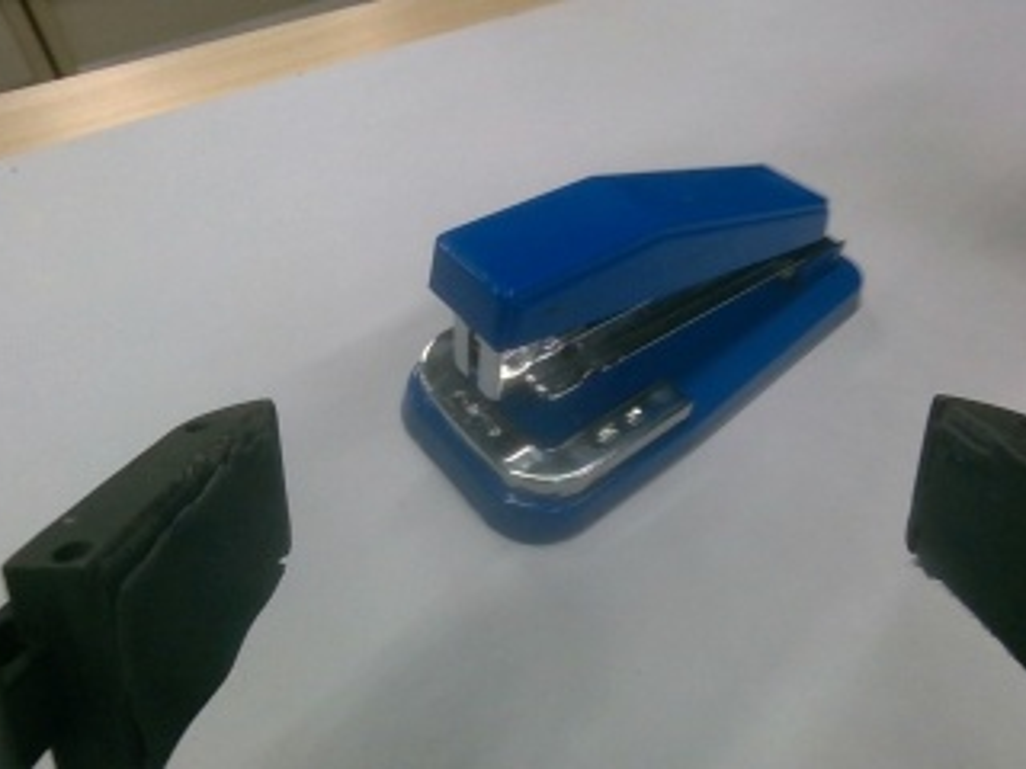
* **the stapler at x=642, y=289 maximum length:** 114 mm
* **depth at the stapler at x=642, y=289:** 144 mm
